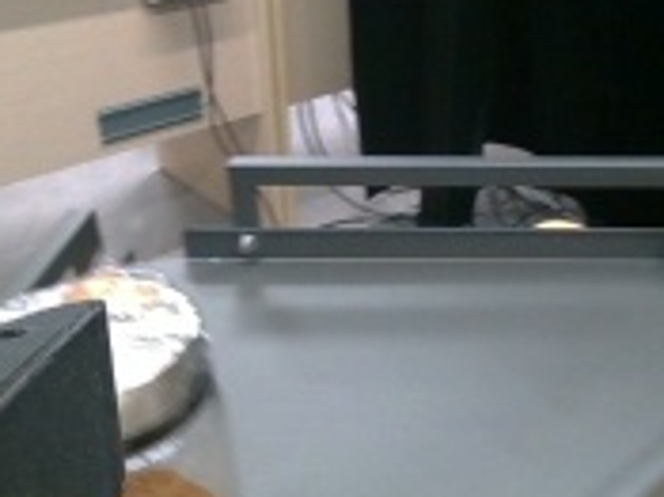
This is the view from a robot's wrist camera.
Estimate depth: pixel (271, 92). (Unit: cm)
That's 183.5 centimeters.
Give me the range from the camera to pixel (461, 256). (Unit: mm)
443 millimeters from the camera.
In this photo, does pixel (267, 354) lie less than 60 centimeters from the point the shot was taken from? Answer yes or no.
yes
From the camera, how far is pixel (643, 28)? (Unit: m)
Around 1.244 meters.
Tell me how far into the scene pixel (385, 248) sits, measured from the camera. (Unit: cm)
Estimated at 44.7 centimeters.
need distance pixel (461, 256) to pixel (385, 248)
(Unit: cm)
Straight line: 4.1 centimeters.
